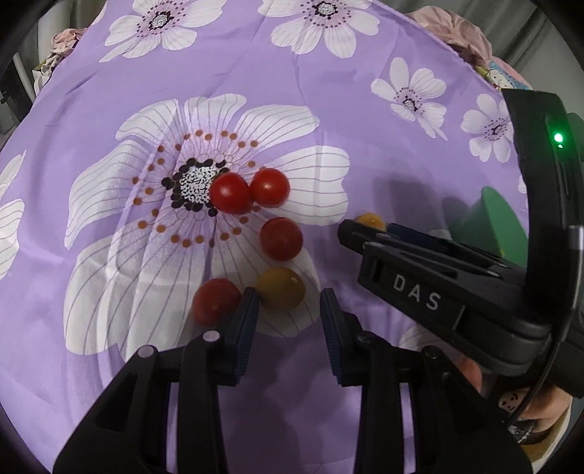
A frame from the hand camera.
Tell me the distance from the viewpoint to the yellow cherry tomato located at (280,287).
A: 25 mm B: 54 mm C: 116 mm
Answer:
C: 116 mm
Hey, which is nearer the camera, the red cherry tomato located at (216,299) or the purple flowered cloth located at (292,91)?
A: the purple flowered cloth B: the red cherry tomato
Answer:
B: the red cherry tomato
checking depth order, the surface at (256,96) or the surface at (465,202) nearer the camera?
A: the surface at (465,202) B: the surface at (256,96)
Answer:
B: the surface at (256,96)
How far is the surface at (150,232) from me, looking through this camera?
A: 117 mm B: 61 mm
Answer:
A: 117 mm
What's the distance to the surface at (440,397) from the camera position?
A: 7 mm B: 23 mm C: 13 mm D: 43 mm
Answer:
D: 43 mm
